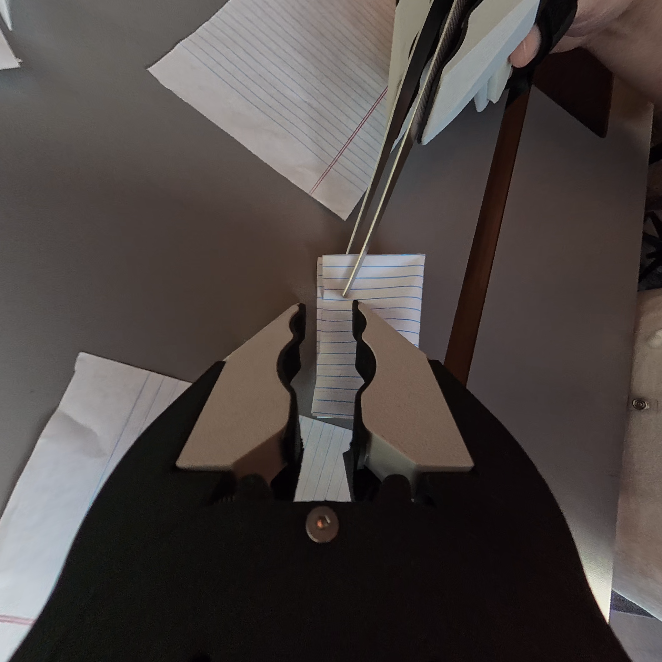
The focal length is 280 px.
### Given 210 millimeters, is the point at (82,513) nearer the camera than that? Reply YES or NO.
YES

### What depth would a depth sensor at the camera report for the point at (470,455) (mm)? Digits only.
65

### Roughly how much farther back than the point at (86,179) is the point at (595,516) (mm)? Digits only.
71

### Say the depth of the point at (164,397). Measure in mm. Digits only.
131

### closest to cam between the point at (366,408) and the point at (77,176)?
point at (366,408)

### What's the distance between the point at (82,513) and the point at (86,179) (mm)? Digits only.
150

